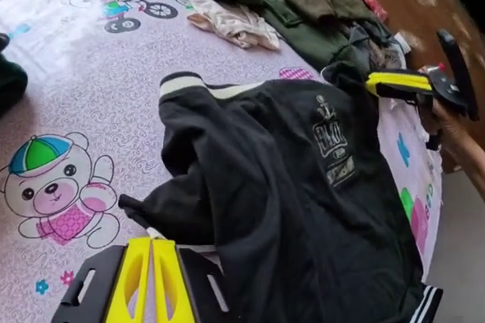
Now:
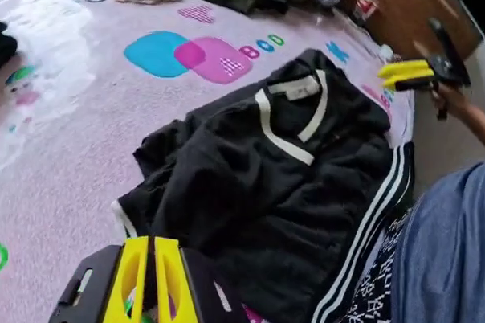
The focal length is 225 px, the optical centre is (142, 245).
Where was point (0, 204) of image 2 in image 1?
out of view
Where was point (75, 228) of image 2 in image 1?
out of view
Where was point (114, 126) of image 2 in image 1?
hidden
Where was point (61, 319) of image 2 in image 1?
on the gripper
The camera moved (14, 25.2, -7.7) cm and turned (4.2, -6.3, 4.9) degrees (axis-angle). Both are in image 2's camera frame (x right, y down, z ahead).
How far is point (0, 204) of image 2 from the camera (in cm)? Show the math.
Match in image 1: out of view, so can't triangulate
Estimated depth: about 31.0 cm
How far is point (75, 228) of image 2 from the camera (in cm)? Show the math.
Match in image 1: out of view, so can't triangulate
Estimated depth: about 29.9 cm
